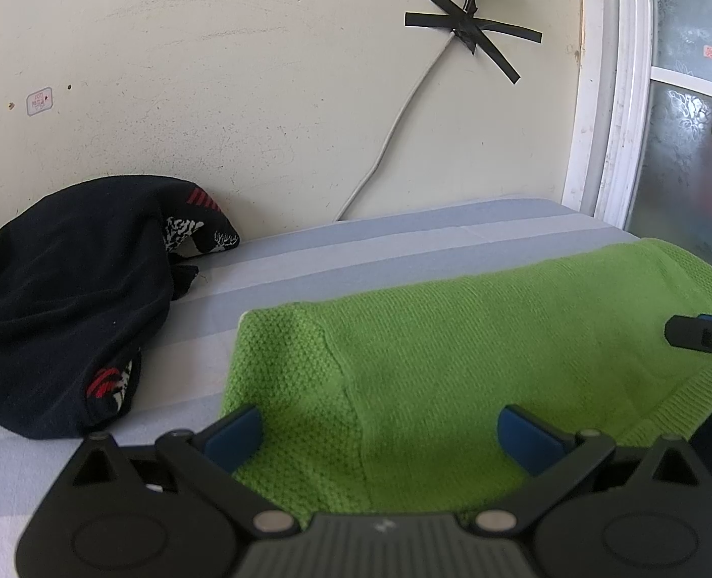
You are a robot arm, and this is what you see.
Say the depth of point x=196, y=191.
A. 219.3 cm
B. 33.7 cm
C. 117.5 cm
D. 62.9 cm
B
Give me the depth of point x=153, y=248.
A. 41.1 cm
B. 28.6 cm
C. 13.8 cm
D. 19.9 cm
B
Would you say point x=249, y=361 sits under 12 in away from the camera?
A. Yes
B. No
A
